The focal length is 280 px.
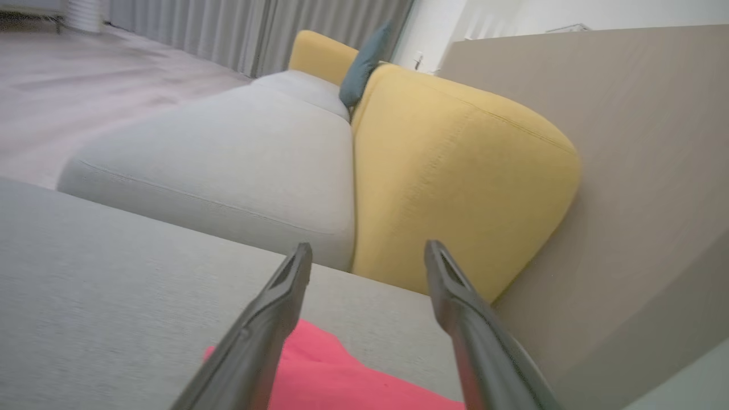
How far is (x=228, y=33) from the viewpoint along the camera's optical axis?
300.0cm

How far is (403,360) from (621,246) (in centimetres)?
39.0

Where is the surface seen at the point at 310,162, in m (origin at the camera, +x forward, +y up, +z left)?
(0.760, 0.177, 0.147)

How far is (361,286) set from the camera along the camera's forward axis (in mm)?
428

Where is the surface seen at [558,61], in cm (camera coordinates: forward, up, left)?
(66.9, 40.6, -47.6)

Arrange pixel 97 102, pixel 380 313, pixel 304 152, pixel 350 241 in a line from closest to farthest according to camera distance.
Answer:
pixel 380 313
pixel 350 241
pixel 304 152
pixel 97 102

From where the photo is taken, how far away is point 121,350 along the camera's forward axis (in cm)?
22.0

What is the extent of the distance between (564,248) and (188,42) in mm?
4006

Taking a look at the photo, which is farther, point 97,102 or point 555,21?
point 97,102

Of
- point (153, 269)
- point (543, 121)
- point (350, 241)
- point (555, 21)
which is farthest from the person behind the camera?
point (555, 21)

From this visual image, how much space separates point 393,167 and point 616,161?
0.39m

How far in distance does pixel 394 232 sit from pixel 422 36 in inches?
87.09

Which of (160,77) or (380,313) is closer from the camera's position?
(380,313)

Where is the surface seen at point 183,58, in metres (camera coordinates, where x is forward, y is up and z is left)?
(2.736, 1.686, 1.812)

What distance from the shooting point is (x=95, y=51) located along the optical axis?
78.66 inches

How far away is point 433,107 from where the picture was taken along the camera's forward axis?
51.1 cm

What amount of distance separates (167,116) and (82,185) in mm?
290

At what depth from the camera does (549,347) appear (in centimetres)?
48.9

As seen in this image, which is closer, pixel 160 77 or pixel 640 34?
pixel 640 34

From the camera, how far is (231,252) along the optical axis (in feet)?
1.24

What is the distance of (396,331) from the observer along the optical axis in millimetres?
363

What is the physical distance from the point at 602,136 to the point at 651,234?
0.22 meters

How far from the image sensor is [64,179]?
46.4 centimetres
